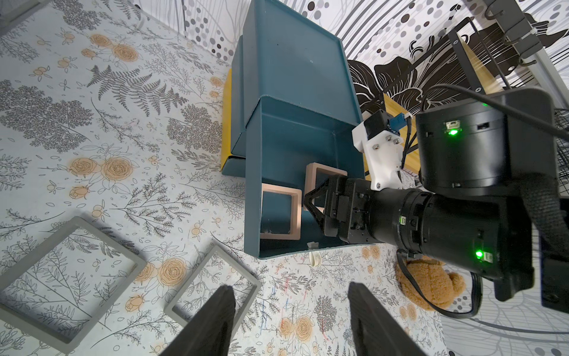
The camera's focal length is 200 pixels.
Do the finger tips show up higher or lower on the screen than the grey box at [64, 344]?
The finger tips are higher in the picture.
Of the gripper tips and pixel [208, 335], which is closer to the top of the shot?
The gripper tips are closer to the top edge than pixel [208, 335].
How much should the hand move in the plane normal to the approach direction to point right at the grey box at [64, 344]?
The gripper should go 26.9 centimeters to the left and 18.5 centimeters down.
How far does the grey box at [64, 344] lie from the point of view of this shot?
23.8 centimeters or so.
